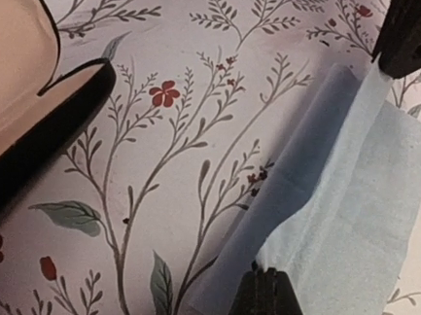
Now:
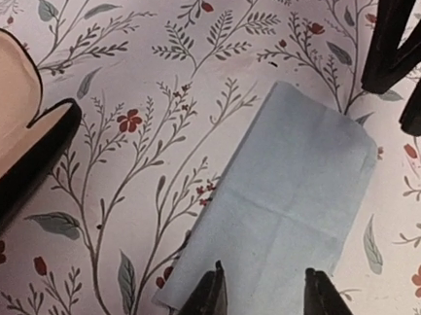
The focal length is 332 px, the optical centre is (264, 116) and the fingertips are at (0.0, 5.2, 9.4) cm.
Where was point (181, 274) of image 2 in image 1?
[230, 280]
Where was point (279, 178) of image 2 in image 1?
[338, 169]
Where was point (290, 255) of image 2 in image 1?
[355, 256]
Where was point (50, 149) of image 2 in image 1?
[76, 115]
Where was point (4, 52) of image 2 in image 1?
[16, 3]
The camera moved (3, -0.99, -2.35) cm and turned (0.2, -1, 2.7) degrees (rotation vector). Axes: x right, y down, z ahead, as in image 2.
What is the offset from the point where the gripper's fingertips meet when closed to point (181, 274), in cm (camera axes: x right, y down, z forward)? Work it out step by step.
Same point in image 1: (230, 280)
Lens distortion: too large to triangulate
Depth ≈ 13.7 cm
Right of the camera ≈ -3.8 cm
Down from the camera ≈ 7.2 cm
From the fingertips = (right, down, depth) - fingertips = (-3.8, 7.2, 13.7) - (0.0, 5.2, 9.4) = (-3.8, 2.0, 4.3) cm
Would closing now pinch that exact spot? no
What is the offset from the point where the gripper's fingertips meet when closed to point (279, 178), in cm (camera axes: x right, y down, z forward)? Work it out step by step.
Same point in image 1: (338, 169)
Lens distortion: small
Corrected for the turn = (338, 169) rotated by (-0.2, 1, -2.7) degrees = (347, 167)
Disparity in x = 347 - 279 = 68 px
Pixels from centre = 347 - 264 = 83 px
Depth = (focal length * move right - pixels from centre * move ahead) / disparity = (332 * 3 - 83 * (-2.35)) / 68 = (996 - (-195.05)) / 68 = 1191.05 / 68 = 17.5 cm
Right of the camera = (x - centre x) * depth / focal length = (279 - 264) * 17.5 / 332 = 0.8 cm
Down from the camera = (y - centre y) * depth / focal length = (178 - 116) * 17.5 / 332 = 3.3 cm
From the fingertips = (right, down, depth) - fingertips = (0.8, 3.3, 17.5) - (0.0, 5.2, 9.4) = (0.8, -1.9, 8.1) cm
Would closing now pinch that exact spot? no
